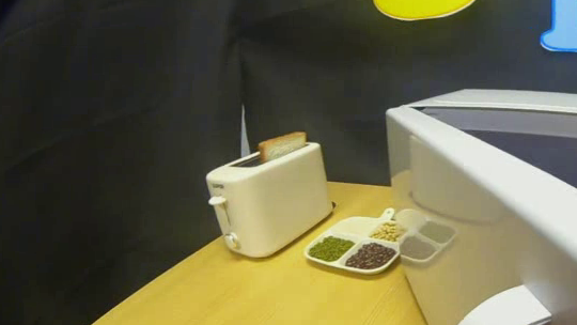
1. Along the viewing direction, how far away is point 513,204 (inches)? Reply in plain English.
Maybe 4.4 inches.
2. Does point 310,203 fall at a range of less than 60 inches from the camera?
Yes
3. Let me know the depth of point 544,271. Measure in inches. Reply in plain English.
Roughly 3.5 inches.
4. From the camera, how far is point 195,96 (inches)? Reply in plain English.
The depth is 37.5 inches.
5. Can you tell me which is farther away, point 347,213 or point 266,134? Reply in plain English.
Point 266,134 sits farther back.
